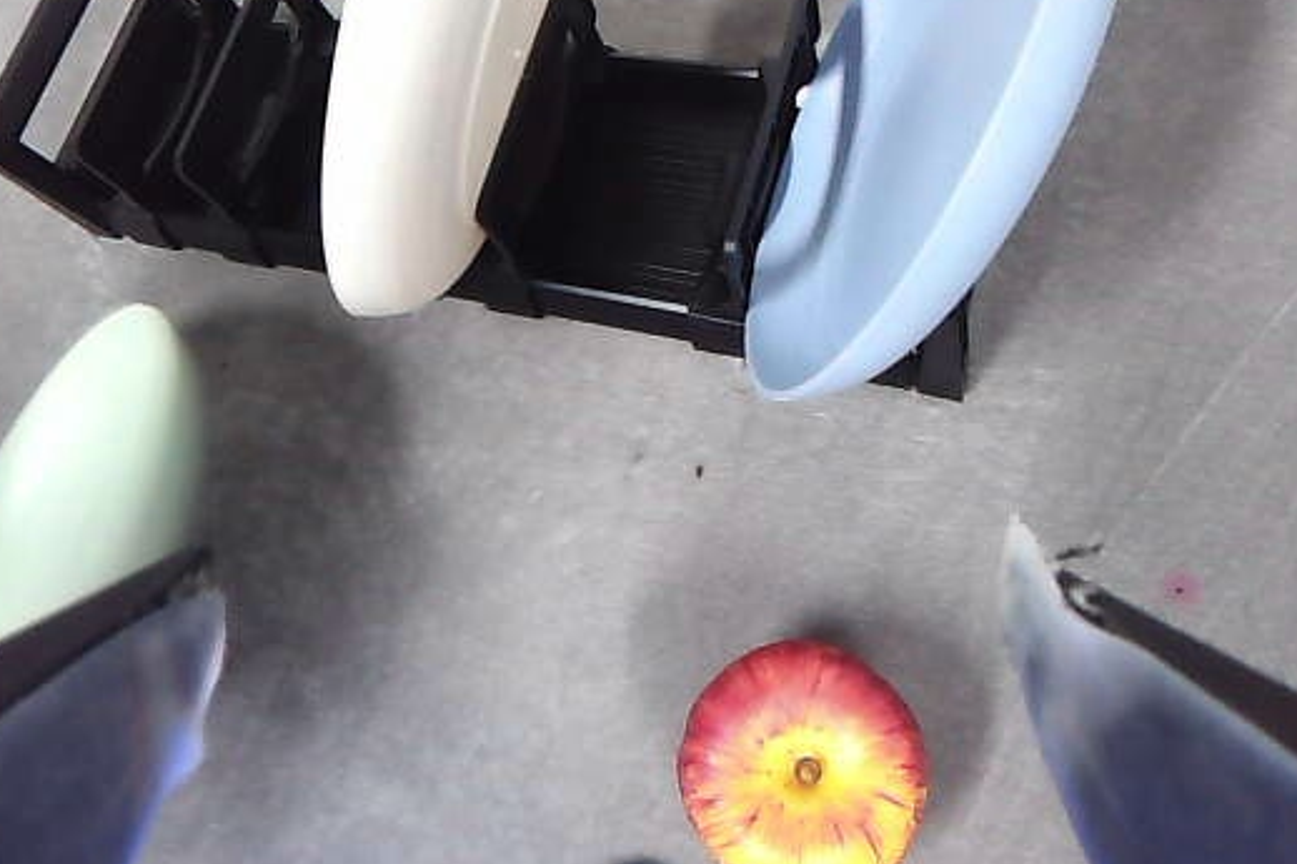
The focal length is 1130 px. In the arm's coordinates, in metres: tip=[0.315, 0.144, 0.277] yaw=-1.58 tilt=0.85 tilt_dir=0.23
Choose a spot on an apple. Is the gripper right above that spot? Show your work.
Apple: pixel (804, 772)
Where the gripper would land: (805, 763)
Error right in the picture ≈ -0.001 m
Error up in the picture ≈ -0.003 m
Picture right, in the arm's axes = (cos(yaw), sin(yaw)) = (cos(-1.58), sin(-1.58)) = (-0.009, -1.000)
Picture up, in the arm's axes = (-sin(yaw), cos(yaw)) = (1.000, -0.009)
Move = error right × picture right + error up × picture up = -0.001 × (-0.009, -1.000) + (-0.003) × (1.000, -0.009) = (-0.003, 0.001) m
New position = tip + move = (0.315, 0.144) + (-0.003, 0.001) = (0.312, 0.145) m
Length of the move = √((-0.003)² + 0.001²) = 0.003 m
Lined up (within 0.02 m)? 0.003 < 0.02, so yes
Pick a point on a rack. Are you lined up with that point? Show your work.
Rack: pixel (629, 189)
Where the gripper would land: (805, 763)
Error right in the picture ≈ -0.062 m
Error up in the picture ≈ 0.223 m
Picture right, in the arm's axes = (cos(yaw), sin(yaw)) = (cos(-1.58), sin(-1.58)) = (-0.009, -1.000)
Picture up, in the arm's axes = (-sin(yaw), cos(yaw)) = (1.000, -0.009)
Move = error right × picture right + error up × picture up = -0.062 × (-0.009, -1.000) + 0.223 × (1.000, -0.009) = (0.224, 0.060) m
New position = tip + move = (0.315, 0.144) + (0.224, 0.060) = (0.539, 0.204) m
Length of the move = √(0.224² + 0.060²) = 0.232 m
Lined up (within 0.02 m)? 0.232 ≥ 0.02, so no
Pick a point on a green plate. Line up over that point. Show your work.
Green plate: pixel (66, 489)
Where the gripper would land: (805, 763)
Error right in the picture ≈ -0.256 m
Error up in the picture ≈ 0.097 m
Picture right, in the arm's axes = (cos(yaw), sin(yaw)) = (cos(-1.58), sin(-1.58)) = (-0.009, -1.000)
Picture up, in the arm's axes = (-sin(yaw), cos(yaw)) = (1.000, -0.009)
Move = error right × picture right + error up × picture up = -0.256 × (-0.009, -1.000) + 0.097 × (1.000, -0.009) = (0.099, 0.255) m
New position = tip + move = (0.315, 0.144) + (0.099, 0.255) = (0.414, 0.399) m
Length of the move = √(0.099² + 0.255²) = 0.274 m
Lined up before the move (within 0.02 m)? 0.274 ≥ 0.02, so no
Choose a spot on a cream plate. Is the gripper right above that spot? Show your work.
Cream plate: pixel (449, 26)
Where the gripper would land: (805, 763)
Error right in the picture ≈ -0.070 m
Error up in the picture ≈ 0.171 m
Picture right, in the arm's axes = (cos(yaw), sin(yaw)) = (cos(-1.58), sin(-1.58)) = (-0.009, -1.000)
Picture up, in the arm's axes = (-sin(yaw), cos(yaw)) = (1.000, -0.009)
Move = error right × picture right + error up × picture up = -0.070 × (-0.009, -1.000) + 0.171 × (1.000, -0.009) = (0.172, 0.068) m
New position = tip + move = (0.315, 0.144) + (0.172, 0.068) = (0.487, 0.212) m
Length of the move = √(0.172² + 0.068²) = 0.185 m
Lined up (within 0.02 m)? 0.185 ≥ 0.02, so no
